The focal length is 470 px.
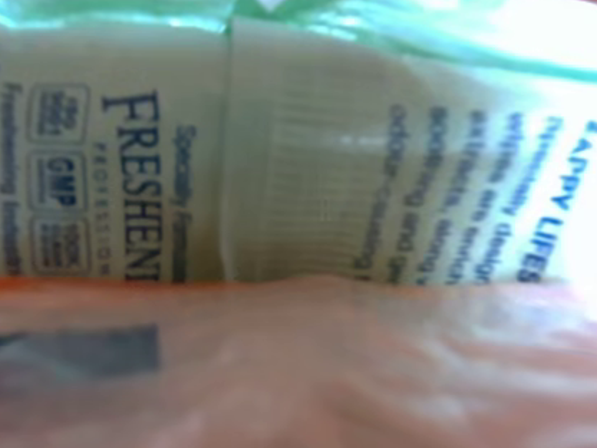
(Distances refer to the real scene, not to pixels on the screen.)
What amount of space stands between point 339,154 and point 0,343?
133 millimetres

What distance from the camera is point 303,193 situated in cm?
17.2

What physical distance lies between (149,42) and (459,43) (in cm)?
11.6

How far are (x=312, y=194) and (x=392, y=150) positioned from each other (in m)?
0.04

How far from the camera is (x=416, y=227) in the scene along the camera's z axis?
0.611 ft

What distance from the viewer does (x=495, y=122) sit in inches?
7.46

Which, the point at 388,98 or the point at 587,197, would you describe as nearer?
the point at 388,98

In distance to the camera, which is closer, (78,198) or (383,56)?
(78,198)

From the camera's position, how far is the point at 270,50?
0.538ft

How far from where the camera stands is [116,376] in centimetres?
14.7

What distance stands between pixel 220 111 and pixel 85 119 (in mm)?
45

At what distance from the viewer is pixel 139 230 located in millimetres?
157

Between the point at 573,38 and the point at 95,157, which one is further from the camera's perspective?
the point at 573,38

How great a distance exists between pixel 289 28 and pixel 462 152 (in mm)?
81

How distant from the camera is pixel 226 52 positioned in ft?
0.53

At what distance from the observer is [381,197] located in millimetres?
181

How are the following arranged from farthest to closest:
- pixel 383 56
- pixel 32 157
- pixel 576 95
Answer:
pixel 576 95, pixel 383 56, pixel 32 157

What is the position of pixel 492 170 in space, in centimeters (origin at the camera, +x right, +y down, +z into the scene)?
(7.4, -2.1, 19.1)

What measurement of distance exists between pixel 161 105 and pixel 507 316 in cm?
15.7

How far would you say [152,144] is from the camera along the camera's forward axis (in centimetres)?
15.5

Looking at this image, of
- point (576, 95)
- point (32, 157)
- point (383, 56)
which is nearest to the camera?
point (32, 157)

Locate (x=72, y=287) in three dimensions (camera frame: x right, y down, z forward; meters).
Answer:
(-0.077, 0.022, 0.150)

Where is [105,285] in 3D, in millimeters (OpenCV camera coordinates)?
(-67, 21, 154)
